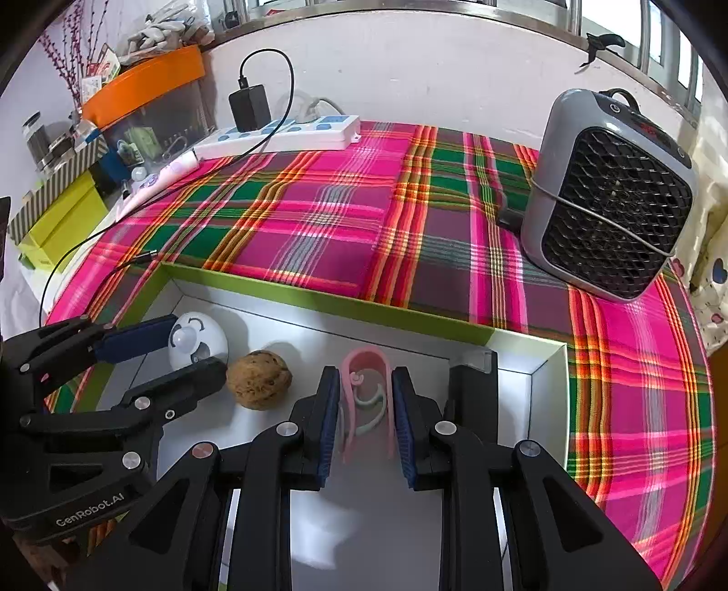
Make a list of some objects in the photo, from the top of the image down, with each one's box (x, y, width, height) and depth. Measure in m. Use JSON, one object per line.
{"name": "black power adapter", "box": [229, 75, 43, 57], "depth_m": 0.287}
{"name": "clear plastic container", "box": [103, 80, 106, 93], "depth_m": 0.329}
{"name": "white power strip", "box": [193, 115, 167, 45], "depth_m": 0.281}
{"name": "white tube", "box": [116, 150, 84, 71], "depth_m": 0.298}

